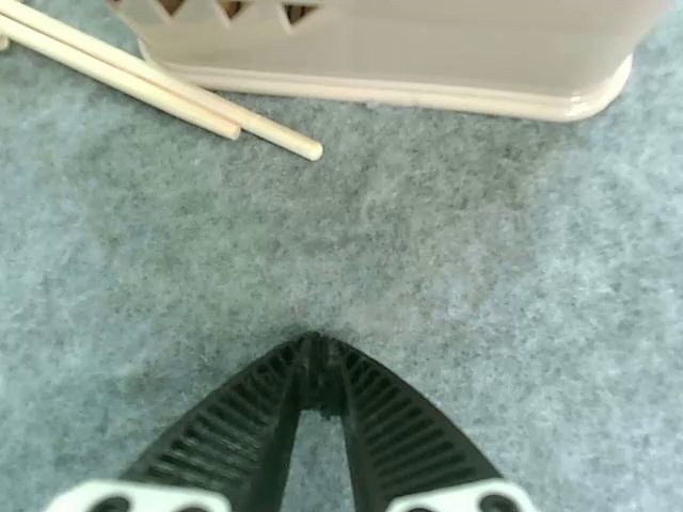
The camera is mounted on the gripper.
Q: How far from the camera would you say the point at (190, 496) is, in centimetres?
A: Its depth is about 7.8 cm.
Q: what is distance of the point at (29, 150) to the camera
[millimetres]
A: About 171 mm.
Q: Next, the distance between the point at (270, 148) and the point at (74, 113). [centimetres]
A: They're about 7.2 cm apart.
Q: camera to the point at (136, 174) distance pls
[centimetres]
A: Roughly 16.4 cm.
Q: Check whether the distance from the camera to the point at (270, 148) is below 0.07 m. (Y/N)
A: N
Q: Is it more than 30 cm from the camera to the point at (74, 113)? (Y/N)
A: N
